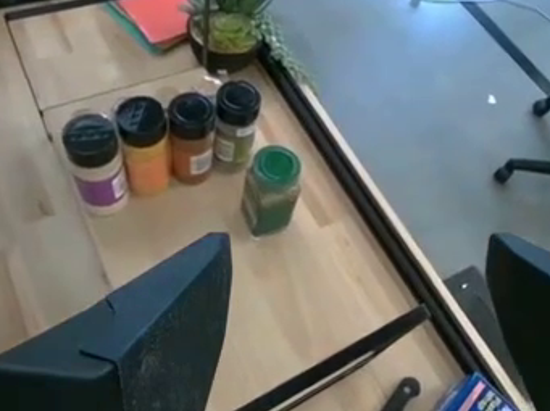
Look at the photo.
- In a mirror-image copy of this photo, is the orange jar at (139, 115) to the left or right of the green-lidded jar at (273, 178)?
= right
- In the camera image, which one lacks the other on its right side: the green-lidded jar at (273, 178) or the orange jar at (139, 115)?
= the green-lidded jar
